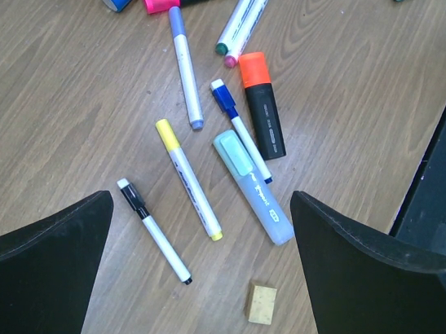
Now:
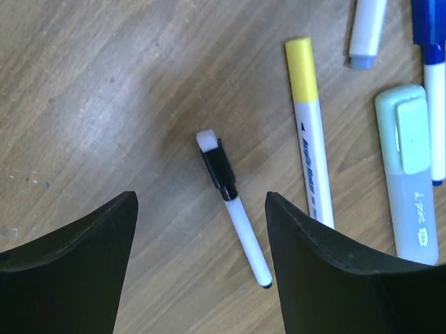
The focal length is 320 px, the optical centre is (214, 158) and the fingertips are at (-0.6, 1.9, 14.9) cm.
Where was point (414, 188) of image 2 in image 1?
[252, 184]
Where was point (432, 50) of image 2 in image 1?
[229, 111]
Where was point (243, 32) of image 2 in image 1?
[132, 125]
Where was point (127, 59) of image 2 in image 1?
[72, 150]
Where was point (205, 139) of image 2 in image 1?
[121, 181]
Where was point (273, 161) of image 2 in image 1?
[168, 191]
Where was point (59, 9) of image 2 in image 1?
[34, 132]
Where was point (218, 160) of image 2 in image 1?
[131, 191]
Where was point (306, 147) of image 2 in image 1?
[181, 175]
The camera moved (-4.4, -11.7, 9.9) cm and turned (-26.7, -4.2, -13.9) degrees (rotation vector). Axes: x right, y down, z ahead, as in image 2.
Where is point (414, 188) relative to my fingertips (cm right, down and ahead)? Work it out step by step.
Match in image 1: (252, 184)
Lens distortion: small
With the camera's turn undone = (252, 184) rotated by (26.7, 4.2, 13.9) degrees = (291, 42)
Disparity in y = 42 - 188 = -146 px
Pixels from centre = 42 - 158 = -116 px
Depth = (focal length * move down - pixels from centre * move ahead) / disparity = (320 * (-11.7) - (-116) * 9.9) / (-146) = (-3744 - (-1148.4)) / (-146) = -2595.6 / (-146) = 17.8 cm
Right of the camera = (x - centre x) * depth / focal length = (414 - 214) * 17.8 / 320 = 11.1 cm
Down from the camera = (y - centre y) * depth / focal length = (188 - 158) * 17.8 / 320 = 1.7 cm
From the fingertips = (right, down, depth) - fingertips = (11.1, 1.7, 17.8) - (-0.6, 1.9, 14.9) = (11.7, -0.2, 2.9) cm
Would closing now pinch that exact spot? no
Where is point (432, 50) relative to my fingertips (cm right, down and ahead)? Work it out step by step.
Match in image 1: (229, 111)
Lens distortion: small
With the camera's turn undone = (229, 111) rotated by (26.7, 4.2, 13.9) degrees = (292, -56)
Disparity in x = 292 - 432 = -140 px
Pixels from centre = 292 - 214 = 78 px
Depth = (focal length * move right - pixels from centre * move ahead) / disparity = (320 * (-4.4) - 78 * 9.9) / (-140) = (-1408 - 772.2) / (-140) = -2180.2 / (-140) = 15.6 cm
Right of the camera ~ 10.8 cm
Down from the camera ~ -5.3 cm
From the fingertips = (right, down, depth) - fingertips = (10.8, -5.3, 15.6) - (-0.6, 1.9, 14.9) = (11.4, -7.2, 0.7) cm
Would closing now pinch that exact spot? no
